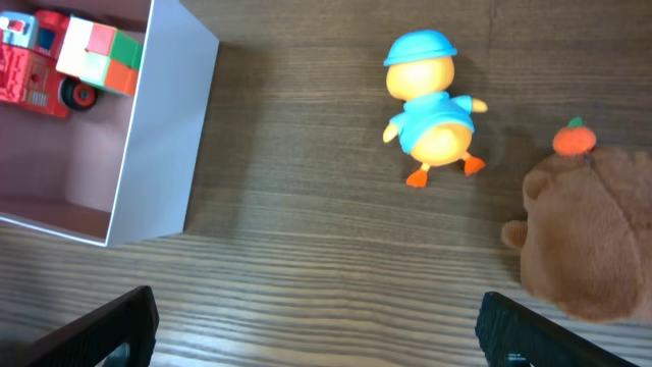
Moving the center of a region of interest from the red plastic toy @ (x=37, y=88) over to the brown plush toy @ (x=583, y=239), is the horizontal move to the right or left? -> right
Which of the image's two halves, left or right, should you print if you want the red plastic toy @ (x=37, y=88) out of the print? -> right
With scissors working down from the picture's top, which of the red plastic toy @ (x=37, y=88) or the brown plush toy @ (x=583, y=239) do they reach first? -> the red plastic toy
